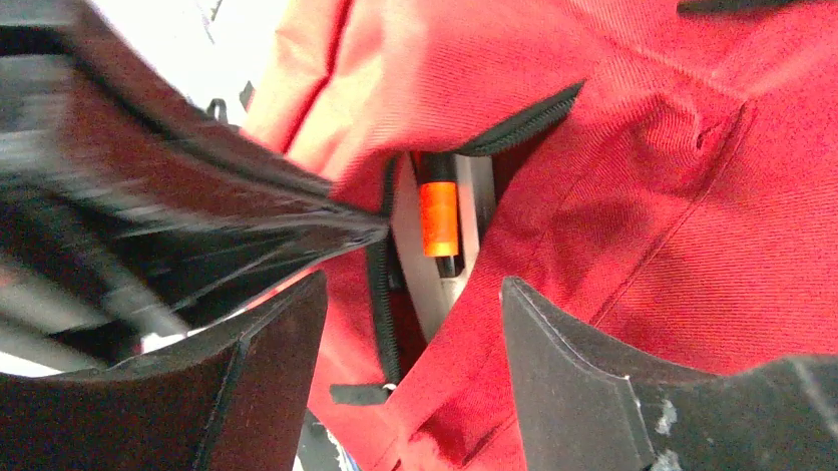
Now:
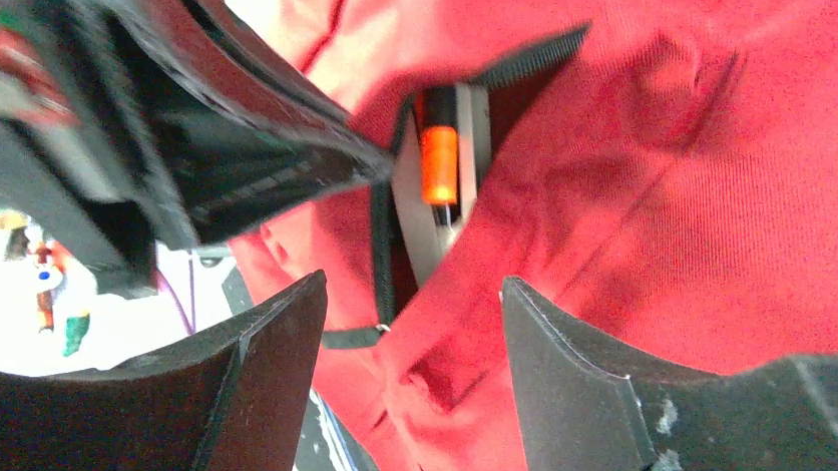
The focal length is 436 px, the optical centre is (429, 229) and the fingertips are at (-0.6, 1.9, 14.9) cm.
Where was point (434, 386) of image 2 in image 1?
[446, 443]
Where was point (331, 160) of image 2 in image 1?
[316, 235]
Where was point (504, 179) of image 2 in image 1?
[508, 227]
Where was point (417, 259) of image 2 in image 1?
[424, 314]
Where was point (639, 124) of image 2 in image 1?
[646, 171]
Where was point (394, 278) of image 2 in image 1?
[400, 333]
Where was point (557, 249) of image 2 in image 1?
[568, 294]
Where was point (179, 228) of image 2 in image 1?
[161, 324]
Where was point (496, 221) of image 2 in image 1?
[502, 268]
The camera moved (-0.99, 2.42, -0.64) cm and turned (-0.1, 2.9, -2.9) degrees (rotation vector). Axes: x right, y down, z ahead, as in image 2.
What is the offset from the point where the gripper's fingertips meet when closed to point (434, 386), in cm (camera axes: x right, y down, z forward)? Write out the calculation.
In image 1: (446, 443)
Lens distortion: small
Corrected for the turn = (446, 443) rotated by (0.1, -2.9, 2.9) degrees = (413, 442)
Shift in y = 442 - 386 = 56 px
Pixels from centre = 442 - 229 = 213 px
Depth = (focal length * move down - pixels from centre * move ahead) / shift = (436 * 2.42 - 213 * (-0.64)) / 56 = (1055.12 - (-136.32)) / 56 = 1191.44 / 56 = 21.3 cm
Right of the camera = (x - centre x) * depth / focal length = (434 - 429) * 21.3 / 436 = 0.2 cm
Down from the camera = (y - centre y) * depth / focal length = (386 - 229) * 21.3 / 436 = 7.7 cm
From the fingertips = (right, down, depth) - fingertips = (0.2, 7.7, 21.3) - (-0.6, 1.9, 14.9) = (0.8, 5.8, 6.4) cm
Between the fingers? no
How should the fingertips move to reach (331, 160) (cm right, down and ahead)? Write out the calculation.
In image 1: (316, 235)
Lens distortion: small
Corrected for the turn = (316, 235) rotated by (0.1, -2.9, 2.9) degrees = (292, 228)
Shift in y = 228 - 160 = 68 px
Pixels from centre = 228 - 229 = -1 px
Depth = (focal length * move down - pixels from centre * move ahead) / shift = (436 * 2.42 - (-1) * (-0.64)) / 68 = (1055.12 - 0.64) / 68 = 1054.48 / 68 = 15.5 cm
Right of the camera = (x - centre x) * depth / focal length = (331 - 429) * 15.5 / 436 = -3.5 cm
Down from the camera = (y - centre y) * depth / focal length = (160 - 229) * 15.5 / 436 = -2.5 cm
From the fingertips = (right, down, depth) - fingertips = (-3.5, -2.5, 15.5) - (-0.6, 1.9, 14.9) = (-2.9, -4.4, 0.6) cm
Between the fingers? no
